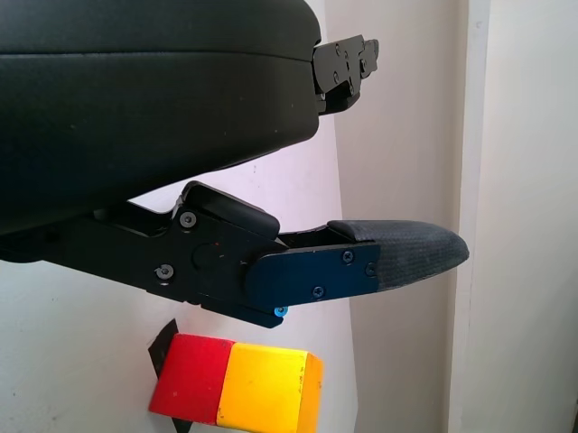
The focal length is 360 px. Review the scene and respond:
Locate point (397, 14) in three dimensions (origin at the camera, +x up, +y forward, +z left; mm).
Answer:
(280, 495, -155)

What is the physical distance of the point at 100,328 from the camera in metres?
0.185

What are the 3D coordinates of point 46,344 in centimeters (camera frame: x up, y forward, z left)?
(-5.9, 15.9, 11.0)

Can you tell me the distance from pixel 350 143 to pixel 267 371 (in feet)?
1.449

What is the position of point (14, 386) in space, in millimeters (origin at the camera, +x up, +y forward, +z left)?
(-73, 148, 115)

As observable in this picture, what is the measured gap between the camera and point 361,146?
581 millimetres

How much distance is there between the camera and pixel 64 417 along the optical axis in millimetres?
167

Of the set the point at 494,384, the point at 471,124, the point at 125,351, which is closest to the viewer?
the point at 125,351

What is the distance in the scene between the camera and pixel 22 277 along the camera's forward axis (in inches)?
5.85

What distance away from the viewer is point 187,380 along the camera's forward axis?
0.720 feet

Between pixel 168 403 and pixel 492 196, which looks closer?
pixel 168 403

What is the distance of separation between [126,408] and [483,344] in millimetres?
684

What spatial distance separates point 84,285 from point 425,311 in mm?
625

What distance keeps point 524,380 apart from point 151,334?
0.766 metres

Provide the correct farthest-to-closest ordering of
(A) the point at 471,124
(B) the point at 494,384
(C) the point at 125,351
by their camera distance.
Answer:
(B) the point at 494,384 → (A) the point at 471,124 → (C) the point at 125,351

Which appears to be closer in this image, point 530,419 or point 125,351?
point 125,351

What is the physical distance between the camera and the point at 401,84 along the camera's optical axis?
0.528 meters

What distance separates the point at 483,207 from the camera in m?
0.575

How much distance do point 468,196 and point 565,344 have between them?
14.59 inches

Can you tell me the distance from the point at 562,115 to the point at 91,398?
0.632 metres

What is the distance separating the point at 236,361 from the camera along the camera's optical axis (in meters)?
0.220

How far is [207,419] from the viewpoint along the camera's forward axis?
0.679 feet

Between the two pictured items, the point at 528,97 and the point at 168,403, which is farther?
the point at 528,97
